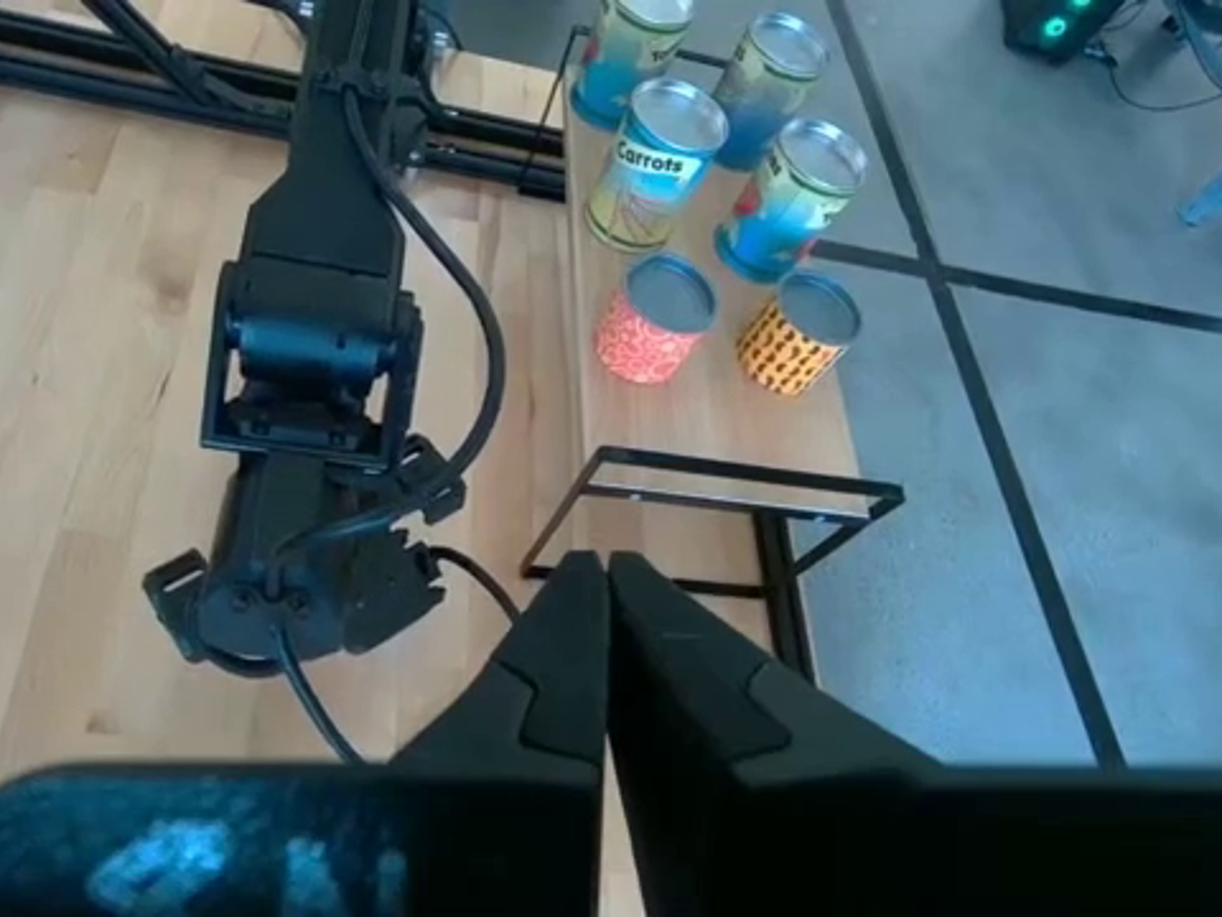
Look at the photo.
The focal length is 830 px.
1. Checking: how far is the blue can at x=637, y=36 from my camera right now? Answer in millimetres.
Depth: 603 mm.
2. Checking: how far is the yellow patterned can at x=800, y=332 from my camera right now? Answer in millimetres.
Depth: 532 mm.
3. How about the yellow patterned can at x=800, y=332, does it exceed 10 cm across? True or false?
False
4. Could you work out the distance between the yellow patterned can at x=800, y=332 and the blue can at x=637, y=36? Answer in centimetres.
Best guess: 25.7 cm.
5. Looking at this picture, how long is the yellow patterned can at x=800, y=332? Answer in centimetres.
Roughly 8.2 cm.
